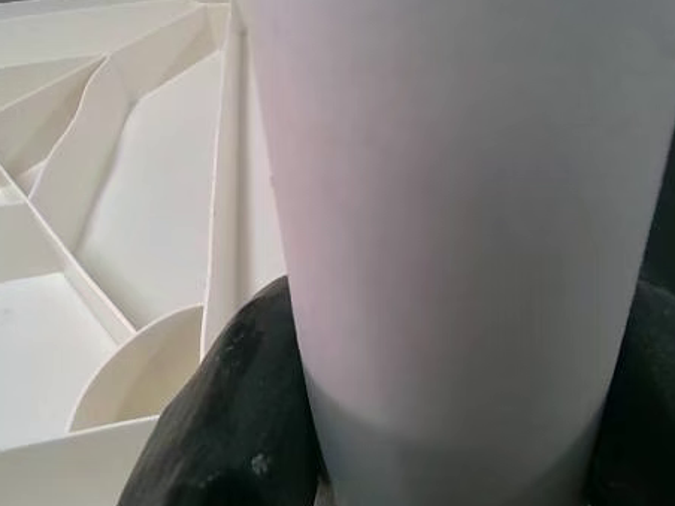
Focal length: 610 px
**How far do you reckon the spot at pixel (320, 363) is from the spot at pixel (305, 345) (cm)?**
About 0.3 centimeters, straight-line.

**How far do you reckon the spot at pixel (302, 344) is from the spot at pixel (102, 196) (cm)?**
About 18.6 centimeters, straight-line.

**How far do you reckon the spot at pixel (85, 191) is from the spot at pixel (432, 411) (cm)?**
About 20.5 centimeters, straight-line.

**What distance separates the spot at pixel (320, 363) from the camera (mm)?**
62 millimeters.

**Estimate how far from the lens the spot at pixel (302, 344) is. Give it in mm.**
Looks like 64 millimeters.

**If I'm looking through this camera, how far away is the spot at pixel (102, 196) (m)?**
The spot at pixel (102, 196) sits about 0.228 meters away.

